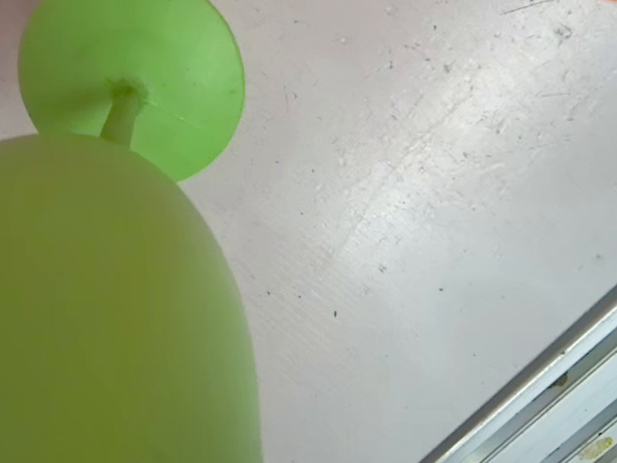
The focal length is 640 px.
how far away is pixel (252, 184) from pixel (347, 211)
I need it in inches.
Answer: 2 in.
What distance is pixel (252, 184) from the camera at?
a: 11 in b: 16 in c: 23 in
Answer: a
does the camera sit more than 5 in from pixel (347, 211)
a: Yes b: No
Answer: a
What's the camera's distance to pixel (415, 350)?
a: 124 in b: 13 in c: 58 in d: 27 in
Answer: b
How far is pixel (547, 214) located from pixel (447, 195) (inches)?
Answer: 2 in.
